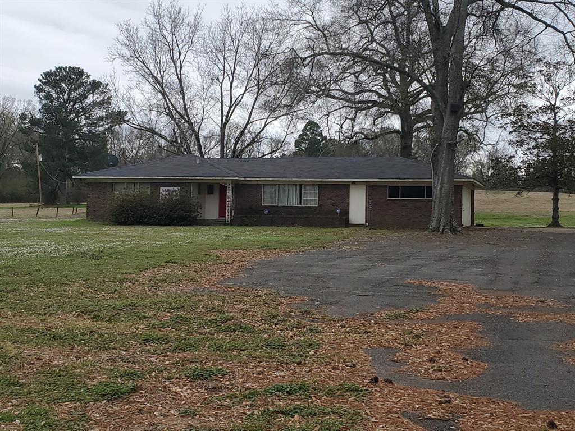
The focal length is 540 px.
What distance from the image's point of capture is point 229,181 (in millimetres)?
26891

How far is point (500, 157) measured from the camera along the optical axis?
3306 cm

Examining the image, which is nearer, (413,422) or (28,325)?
(413,422)

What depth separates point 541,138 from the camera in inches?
1245

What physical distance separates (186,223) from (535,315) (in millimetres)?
20995

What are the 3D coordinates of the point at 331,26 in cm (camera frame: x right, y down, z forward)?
(180, -783, 2234)

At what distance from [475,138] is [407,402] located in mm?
23578

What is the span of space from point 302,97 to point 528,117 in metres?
17.3

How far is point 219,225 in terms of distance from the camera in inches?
1043

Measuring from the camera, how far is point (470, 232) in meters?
23.6

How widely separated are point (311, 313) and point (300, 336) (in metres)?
1.12

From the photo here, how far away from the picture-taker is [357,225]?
1043 inches

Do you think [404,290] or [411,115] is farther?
[411,115]

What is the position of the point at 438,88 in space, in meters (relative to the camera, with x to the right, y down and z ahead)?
(6.38, -5.34, 22.78)

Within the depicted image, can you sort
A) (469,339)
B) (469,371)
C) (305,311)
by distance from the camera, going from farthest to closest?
(305,311) → (469,339) → (469,371)

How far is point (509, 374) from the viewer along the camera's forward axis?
4637 mm

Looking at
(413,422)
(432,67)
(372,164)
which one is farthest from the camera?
(372,164)

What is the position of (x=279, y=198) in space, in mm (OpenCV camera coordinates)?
(-387, -845, 27578)

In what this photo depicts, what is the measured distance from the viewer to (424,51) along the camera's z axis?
20359mm

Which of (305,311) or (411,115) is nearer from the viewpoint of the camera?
(305,311)

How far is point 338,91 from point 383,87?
242 centimetres

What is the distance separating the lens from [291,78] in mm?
21188

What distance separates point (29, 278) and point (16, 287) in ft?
2.41
